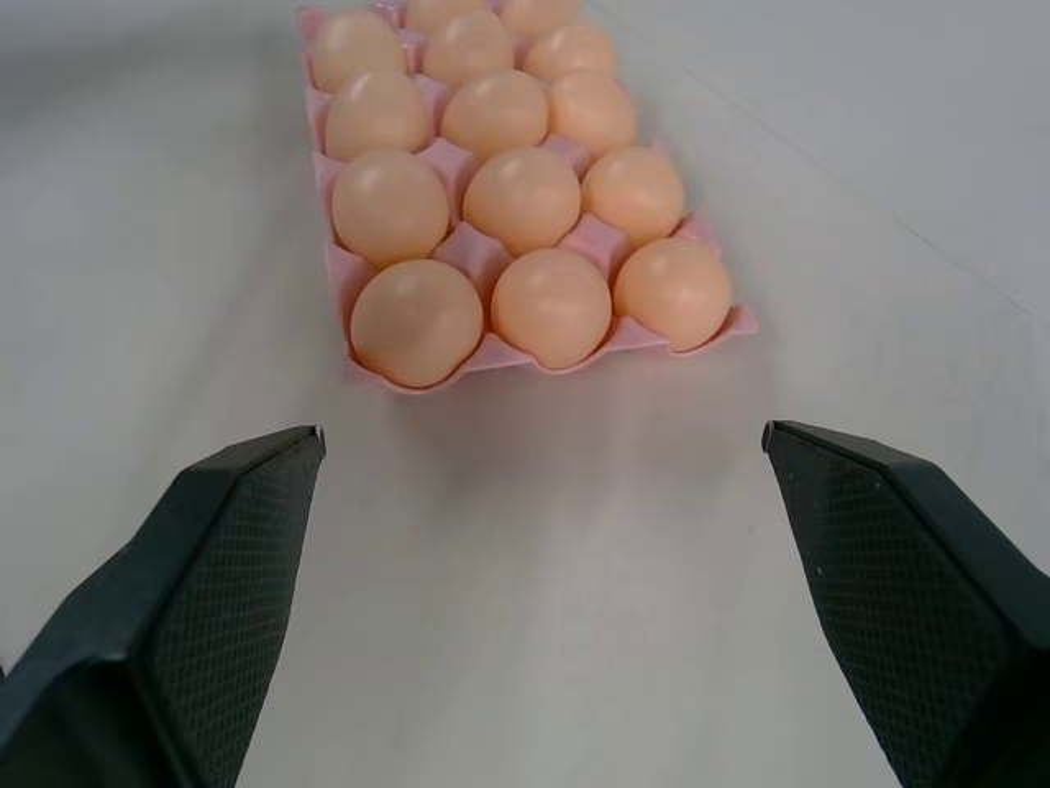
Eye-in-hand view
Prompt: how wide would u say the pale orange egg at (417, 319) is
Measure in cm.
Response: I'd estimate 3.6 centimetres.

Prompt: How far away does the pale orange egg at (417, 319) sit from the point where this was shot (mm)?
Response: The camera is 183 millimetres from the pale orange egg at (417, 319).

